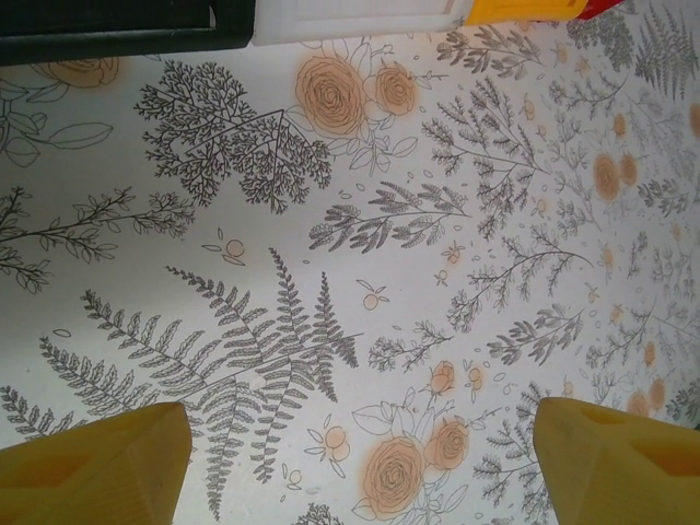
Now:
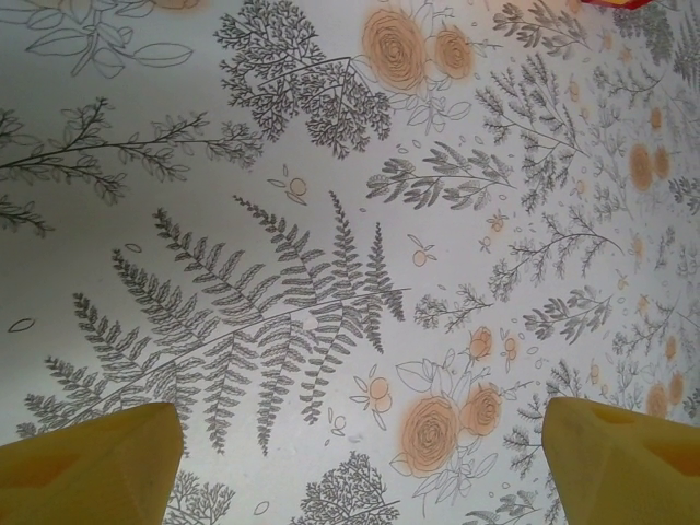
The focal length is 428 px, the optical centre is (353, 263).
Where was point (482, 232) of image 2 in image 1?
[438, 266]
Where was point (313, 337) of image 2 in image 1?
[261, 396]
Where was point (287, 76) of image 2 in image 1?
[216, 138]
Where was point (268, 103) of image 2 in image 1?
[197, 168]
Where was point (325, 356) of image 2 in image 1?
[275, 412]
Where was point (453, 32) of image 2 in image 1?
[394, 68]
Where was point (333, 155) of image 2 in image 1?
[270, 211]
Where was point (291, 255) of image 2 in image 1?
[232, 317]
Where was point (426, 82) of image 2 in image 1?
[367, 123]
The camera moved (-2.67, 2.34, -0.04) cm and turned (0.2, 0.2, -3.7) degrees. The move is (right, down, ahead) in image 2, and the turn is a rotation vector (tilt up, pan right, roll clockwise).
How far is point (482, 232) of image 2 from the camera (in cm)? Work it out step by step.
Same point in image 1: (438, 266)
Lens distortion: small
Without the rotation = (438, 266) rotated by (-0.2, -0.2, 3.7) degrees = (436, 273)
Disparity in x = 436 - 482 = -46 px
Pixels from centre = 436 - 353 = 83 px
Depth = (focal length * move right - pixels from centre * move ahead) / disparity = (428 * (-2.67) - 83 * (-0.04)) / (-46) = (-1142.76 - (-3.32)) / (-46) = -1139.44 / (-46) = 24.8 cm
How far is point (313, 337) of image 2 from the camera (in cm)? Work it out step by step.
Same point in image 1: (261, 396)
Lens distortion: small
Without the rotation = (261, 396) rotated by (-0.2, -0.2, 3.7) degrees = (251, 391)
Disparity in x = 251 - 313 = -62 px
Pixels from centre = 251 - 353 = -102 px
Depth = (focal length * move right - pixels from centre * move ahead) / disparity = (428 * (-2.67) - (-102) * (-0.04)) / (-62) = (-1142.76 - 4.08) / (-62) = -1146.84 / (-62) = 18.5 cm
